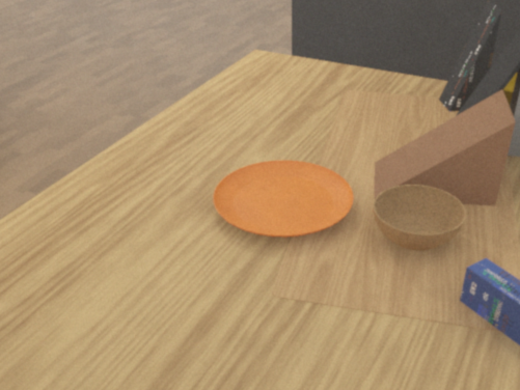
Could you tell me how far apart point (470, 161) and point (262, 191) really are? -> approx. 24 cm
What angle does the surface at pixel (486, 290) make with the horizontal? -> approx. 90°
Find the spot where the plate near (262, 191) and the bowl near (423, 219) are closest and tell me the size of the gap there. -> approx. 3 cm
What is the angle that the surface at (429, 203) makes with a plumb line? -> approx. 30°
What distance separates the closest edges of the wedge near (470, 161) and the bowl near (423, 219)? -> approx. 2 cm
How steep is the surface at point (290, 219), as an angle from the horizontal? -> approx. 0°
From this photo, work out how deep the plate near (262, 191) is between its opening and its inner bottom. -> approx. 1 cm
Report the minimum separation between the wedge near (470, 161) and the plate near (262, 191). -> approx. 3 cm
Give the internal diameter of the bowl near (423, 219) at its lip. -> approx. 9 cm
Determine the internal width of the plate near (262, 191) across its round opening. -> approx. 16 cm
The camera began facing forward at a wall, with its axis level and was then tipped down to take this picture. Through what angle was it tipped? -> approx. 32°
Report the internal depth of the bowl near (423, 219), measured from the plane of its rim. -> approx. 3 cm
